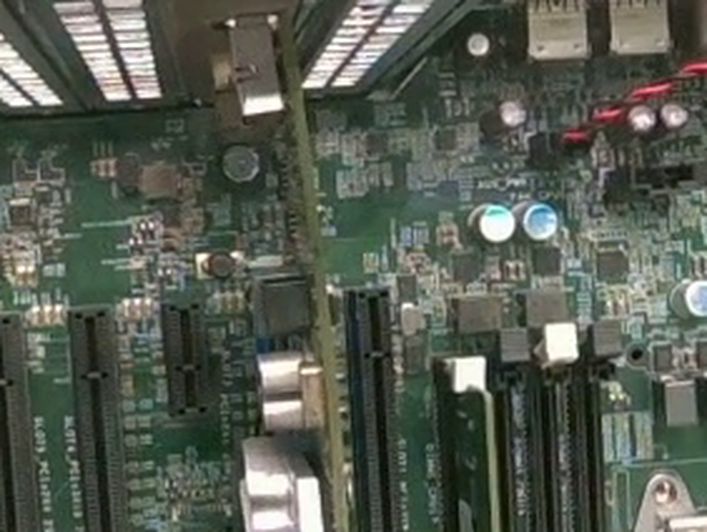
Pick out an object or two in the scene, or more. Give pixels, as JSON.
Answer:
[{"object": "gpu", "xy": [294, 513]}]

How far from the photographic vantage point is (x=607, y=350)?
8.55 inches

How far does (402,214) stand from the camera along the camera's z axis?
0.745ft

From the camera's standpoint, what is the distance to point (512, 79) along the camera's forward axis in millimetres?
227

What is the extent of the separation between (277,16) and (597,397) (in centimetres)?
13.1

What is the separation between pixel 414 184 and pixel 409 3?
8.7cm

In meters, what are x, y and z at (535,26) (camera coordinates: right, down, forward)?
(0.038, -0.051, 0.216)

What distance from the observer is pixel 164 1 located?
0.417 ft

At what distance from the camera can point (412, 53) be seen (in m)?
0.186

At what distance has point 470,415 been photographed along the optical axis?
21.0cm

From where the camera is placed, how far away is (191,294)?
22.0 centimetres

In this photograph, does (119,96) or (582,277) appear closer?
(119,96)

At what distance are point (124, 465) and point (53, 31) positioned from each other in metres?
0.113

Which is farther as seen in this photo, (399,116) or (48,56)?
(399,116)

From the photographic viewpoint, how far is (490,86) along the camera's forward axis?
22.8cm

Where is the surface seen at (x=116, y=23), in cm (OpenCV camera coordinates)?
(-3.3, -3.4, 13.7)

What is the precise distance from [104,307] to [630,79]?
129 millimetres
